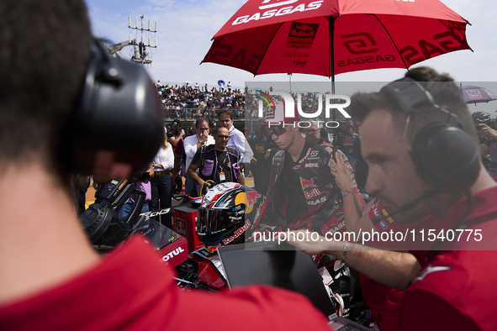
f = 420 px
<question>Let me know whether the motorcycle racing helmet near column 229, row 215 exceeds 0.7 m in width. (Y/N)</question>
<answer>N</answer>
<question>distance from camera to the motorcycle?</question>
<answer>approx. 1.83 m</answer>
<question>At what distance from the camera does the umbrella pole appear?</question>
<answer>approx. 2.00 m</answer>
